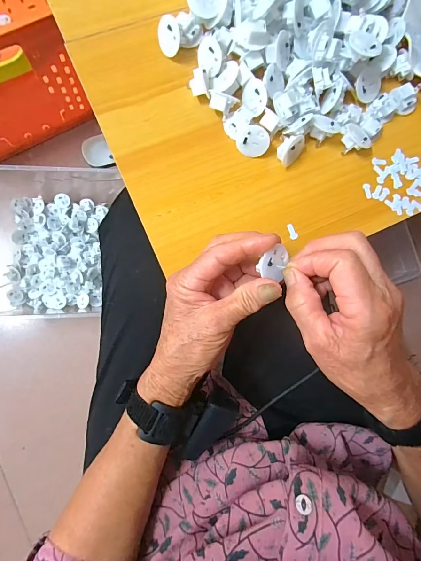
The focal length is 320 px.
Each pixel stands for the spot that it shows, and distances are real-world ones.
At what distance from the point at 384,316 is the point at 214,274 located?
121 mm

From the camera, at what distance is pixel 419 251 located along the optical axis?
90.1cm

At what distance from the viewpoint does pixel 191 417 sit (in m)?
0.290

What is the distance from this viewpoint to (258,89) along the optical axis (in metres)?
0.316

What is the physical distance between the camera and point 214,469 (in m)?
0.307

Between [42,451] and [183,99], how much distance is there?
2.691ft

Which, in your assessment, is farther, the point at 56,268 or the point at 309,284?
the point at 56,268

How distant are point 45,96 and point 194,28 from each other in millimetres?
531

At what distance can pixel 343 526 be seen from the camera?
0.759ft

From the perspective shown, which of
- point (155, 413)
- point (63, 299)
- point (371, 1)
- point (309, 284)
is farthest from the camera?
point (63, 299)

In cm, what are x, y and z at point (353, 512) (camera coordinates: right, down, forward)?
(10.5, 17.1, 23.5)

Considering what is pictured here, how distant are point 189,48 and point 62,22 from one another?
0.127m

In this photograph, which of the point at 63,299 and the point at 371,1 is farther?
the point at 63,299

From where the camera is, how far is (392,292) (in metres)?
0.211

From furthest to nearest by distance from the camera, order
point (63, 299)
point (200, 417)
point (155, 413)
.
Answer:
point (63, 299) > point (200, 417) > point (155, 413)

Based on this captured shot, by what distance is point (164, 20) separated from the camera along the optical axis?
0.310 m

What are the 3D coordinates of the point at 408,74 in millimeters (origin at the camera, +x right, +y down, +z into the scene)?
(220, -229, 354)

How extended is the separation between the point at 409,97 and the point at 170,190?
0.285 meters

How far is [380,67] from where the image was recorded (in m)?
0.342

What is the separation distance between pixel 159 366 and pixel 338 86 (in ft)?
1.062

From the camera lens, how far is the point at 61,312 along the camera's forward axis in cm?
71.6

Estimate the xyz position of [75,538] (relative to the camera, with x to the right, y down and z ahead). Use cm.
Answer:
(-11.1, 21.2, 26.3)

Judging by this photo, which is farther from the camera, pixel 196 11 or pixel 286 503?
pixel 196 11
